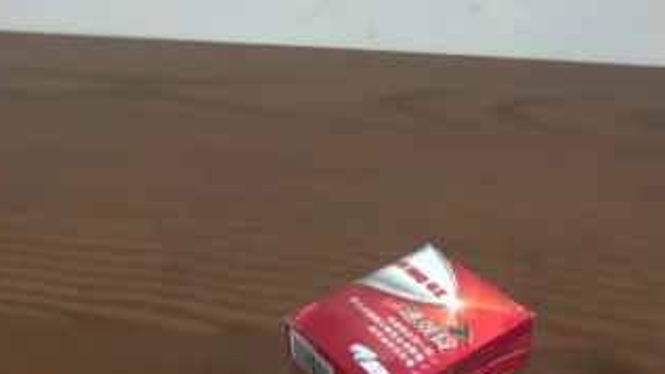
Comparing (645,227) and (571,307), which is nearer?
(571,307)

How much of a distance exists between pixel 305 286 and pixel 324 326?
0.242 feet

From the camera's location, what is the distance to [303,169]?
1.509 ft

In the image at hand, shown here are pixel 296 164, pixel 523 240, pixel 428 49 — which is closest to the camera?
pixel 523 240

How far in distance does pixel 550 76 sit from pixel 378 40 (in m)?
0.161

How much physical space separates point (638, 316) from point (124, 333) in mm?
257

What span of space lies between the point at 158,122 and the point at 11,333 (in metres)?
0.213

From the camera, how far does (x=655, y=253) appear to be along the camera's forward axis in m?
0.378

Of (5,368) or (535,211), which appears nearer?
(5,368)

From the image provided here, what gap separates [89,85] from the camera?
57.7 centimetres

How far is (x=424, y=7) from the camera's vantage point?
1.991 feet

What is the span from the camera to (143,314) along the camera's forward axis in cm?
35.1

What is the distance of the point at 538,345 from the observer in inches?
12.72

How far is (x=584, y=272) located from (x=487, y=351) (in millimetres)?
112

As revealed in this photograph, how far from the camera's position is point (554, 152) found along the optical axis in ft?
1.546

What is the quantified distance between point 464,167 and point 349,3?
23.4 cm

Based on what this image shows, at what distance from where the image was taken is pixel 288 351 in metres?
0.326

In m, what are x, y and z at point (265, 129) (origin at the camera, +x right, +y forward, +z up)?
(-0.048, 0.509, 0.043)

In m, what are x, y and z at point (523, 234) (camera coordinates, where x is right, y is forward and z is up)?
(0.113, 0.396, -0.028)

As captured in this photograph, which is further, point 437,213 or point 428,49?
point 428,49

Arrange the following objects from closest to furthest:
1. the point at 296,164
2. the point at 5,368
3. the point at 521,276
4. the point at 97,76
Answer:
the point at 5,368 < the point at 521,276 < the point at 296,164 < the point at 97,76

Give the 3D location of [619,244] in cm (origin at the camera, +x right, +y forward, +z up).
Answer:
(16.7, 38.4, -3.4)

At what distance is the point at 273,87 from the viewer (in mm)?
568
